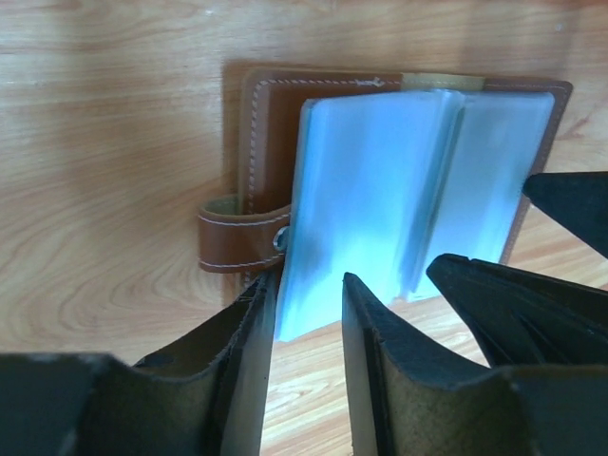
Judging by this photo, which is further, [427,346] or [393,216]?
[393,216]

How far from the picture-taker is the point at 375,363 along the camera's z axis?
0.244 ft

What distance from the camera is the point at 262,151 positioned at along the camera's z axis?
0.138m

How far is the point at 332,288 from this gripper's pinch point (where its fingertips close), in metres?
0.020

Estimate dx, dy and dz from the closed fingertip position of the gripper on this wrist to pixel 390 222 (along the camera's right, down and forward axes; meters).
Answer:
(0.034, -0.021, 0.017)

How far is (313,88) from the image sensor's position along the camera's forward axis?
135 mm

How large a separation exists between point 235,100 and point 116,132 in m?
0.036

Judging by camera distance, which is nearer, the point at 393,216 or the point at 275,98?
the point at 275,98

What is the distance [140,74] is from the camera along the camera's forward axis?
0.113 m

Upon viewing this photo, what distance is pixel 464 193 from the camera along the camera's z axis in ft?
0.578

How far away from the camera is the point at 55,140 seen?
111 mm

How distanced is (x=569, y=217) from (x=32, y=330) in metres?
0.222

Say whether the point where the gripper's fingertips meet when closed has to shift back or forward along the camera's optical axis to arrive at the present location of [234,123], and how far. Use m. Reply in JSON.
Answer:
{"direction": "back", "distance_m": 0.019}

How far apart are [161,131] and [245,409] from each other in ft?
0.274

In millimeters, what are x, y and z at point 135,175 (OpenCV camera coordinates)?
(-51, -16, 125)

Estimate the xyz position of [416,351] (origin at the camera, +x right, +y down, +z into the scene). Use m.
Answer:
(0.022, 0.024, 0.078)

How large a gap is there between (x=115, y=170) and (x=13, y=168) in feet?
0.082

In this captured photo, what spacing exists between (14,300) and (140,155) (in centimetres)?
5.9

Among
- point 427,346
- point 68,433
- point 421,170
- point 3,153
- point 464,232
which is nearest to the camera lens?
point 68,433

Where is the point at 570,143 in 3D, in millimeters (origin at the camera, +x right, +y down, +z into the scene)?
(140, -44, 212)

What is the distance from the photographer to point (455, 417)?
0.041 m

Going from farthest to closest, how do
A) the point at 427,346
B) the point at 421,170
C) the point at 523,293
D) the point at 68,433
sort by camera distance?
the point at 421,170 → the point at 523,293 → the point at 427,346 → the point at 68,433

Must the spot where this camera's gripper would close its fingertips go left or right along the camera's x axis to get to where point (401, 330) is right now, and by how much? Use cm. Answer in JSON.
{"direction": "right", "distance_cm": 2.1}

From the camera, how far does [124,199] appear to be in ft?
0.415

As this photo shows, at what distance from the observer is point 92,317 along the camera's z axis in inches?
5.50

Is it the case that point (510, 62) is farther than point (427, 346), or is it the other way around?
point (510, 62)

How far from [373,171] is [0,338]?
13.5 cm
